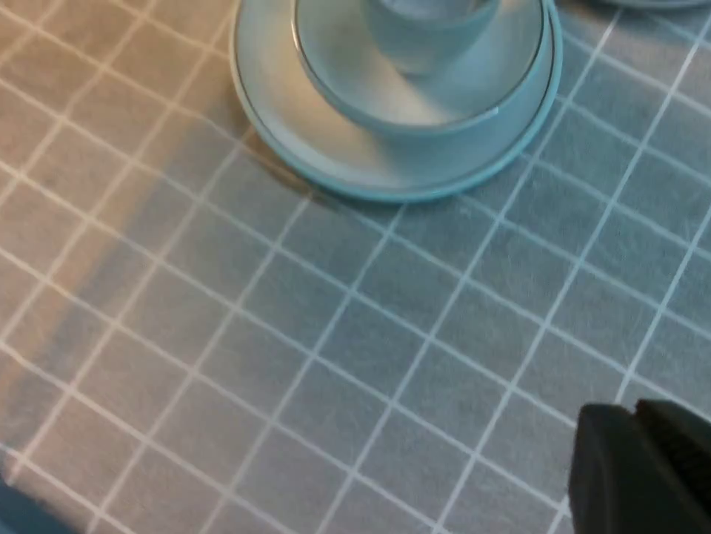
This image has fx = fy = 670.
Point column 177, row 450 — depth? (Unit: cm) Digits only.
33.9
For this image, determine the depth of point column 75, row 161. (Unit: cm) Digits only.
38.3
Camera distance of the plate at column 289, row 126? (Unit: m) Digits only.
0.371
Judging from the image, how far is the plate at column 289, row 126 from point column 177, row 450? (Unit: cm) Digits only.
17.9
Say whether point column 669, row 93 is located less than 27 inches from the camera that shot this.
yes
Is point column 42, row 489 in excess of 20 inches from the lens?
no
